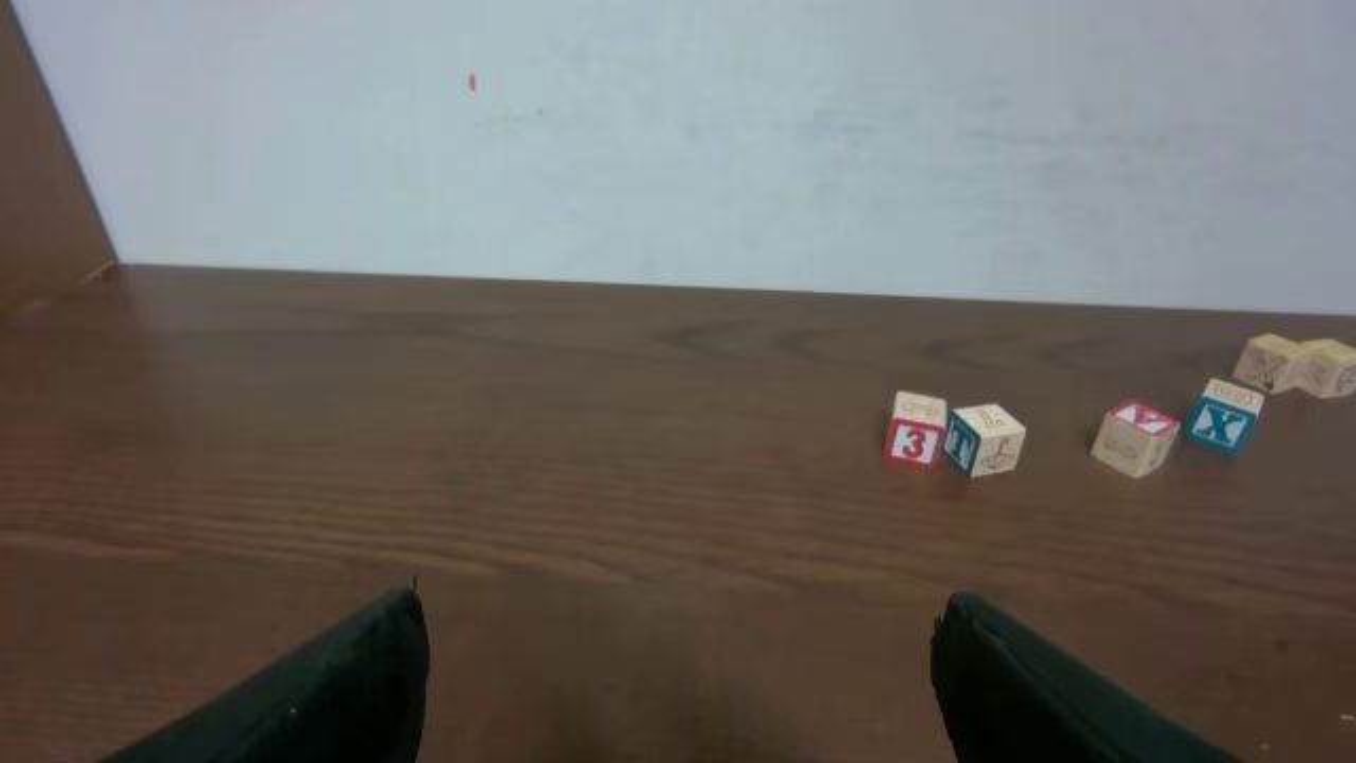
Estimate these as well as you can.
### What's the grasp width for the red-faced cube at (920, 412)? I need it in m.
0.031 m or so.

